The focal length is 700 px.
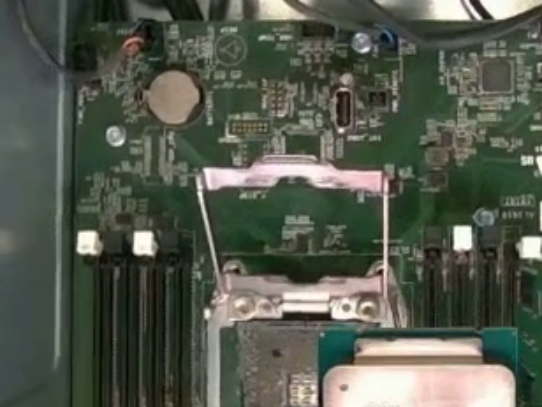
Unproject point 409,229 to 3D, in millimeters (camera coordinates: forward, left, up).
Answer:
(261, -52, -10)

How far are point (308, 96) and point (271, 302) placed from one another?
7.9cm

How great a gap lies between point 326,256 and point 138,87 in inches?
3.79

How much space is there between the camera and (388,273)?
10.26 inches

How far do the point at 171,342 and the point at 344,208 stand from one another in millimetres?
83

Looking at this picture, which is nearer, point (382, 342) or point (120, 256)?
point (382, 342)

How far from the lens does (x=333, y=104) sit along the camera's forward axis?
0.864 ft

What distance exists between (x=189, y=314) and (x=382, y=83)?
11.4cm

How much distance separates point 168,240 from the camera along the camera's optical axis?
261 mm

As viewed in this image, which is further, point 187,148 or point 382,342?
point 187,148

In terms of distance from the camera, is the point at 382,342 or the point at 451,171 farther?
the point at 451,171

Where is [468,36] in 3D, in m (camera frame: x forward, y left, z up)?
(0.247, -0.073, 0.062)

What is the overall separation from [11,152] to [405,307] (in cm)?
14.7

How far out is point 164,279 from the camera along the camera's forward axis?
0.902 feet

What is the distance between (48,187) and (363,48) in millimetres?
127

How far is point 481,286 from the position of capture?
251mm

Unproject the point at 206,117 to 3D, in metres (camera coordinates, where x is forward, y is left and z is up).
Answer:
(0.273, 0.024, 0.033)

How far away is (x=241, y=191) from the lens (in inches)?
10.67

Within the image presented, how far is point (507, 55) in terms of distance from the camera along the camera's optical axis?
0.832 ft

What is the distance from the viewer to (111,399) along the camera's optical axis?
280 mm

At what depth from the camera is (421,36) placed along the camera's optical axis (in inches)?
9.45
